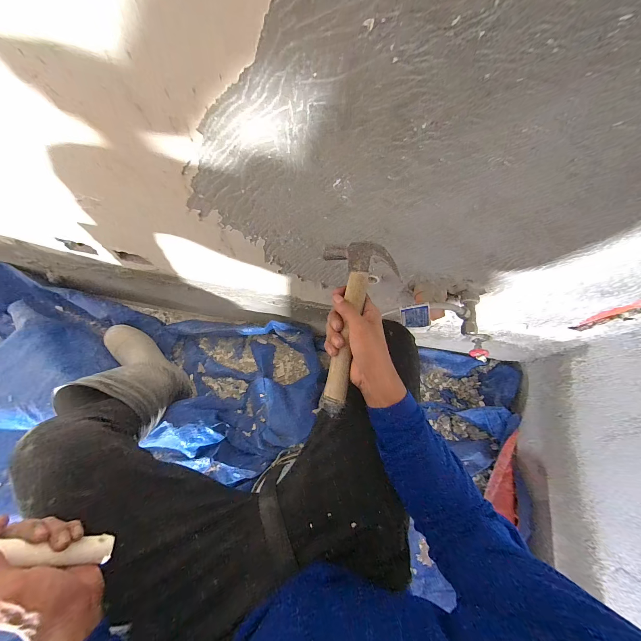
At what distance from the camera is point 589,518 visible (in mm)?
602

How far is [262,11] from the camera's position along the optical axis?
22.7cm

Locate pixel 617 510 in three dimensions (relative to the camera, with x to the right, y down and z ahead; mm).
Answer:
(601, 384, 553)

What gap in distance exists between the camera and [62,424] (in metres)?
0.382

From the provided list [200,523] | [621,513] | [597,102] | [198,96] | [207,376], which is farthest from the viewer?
[207,376]

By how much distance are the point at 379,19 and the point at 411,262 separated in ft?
1.114

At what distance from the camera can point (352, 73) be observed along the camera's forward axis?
256 mm

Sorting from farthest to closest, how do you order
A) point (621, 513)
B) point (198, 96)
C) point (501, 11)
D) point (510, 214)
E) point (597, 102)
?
point (621, 513), point (510, 214), point (198, 96), point (597, 102), point (501, 11)

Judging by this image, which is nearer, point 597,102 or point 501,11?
point 501,11

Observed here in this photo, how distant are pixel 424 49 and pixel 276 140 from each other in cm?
17.3

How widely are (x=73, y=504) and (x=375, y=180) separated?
1.888 feet

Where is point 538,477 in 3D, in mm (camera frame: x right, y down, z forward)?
(580, 416, 727)

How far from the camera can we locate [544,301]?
1.810 ft

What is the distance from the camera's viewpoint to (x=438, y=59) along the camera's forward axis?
237 millimetres

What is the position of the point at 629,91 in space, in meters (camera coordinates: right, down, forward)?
(0.266, -0.197, 0.235)

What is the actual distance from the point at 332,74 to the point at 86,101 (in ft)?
0.966

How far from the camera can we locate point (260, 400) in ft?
2.777

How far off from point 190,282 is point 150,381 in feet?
0.895

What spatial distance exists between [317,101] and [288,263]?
326 millimetres

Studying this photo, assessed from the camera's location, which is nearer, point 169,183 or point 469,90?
point 469,90

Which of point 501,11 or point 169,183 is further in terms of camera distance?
point 169,183

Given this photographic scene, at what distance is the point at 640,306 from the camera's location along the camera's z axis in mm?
503

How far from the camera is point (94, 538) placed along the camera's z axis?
31.9 centimetres
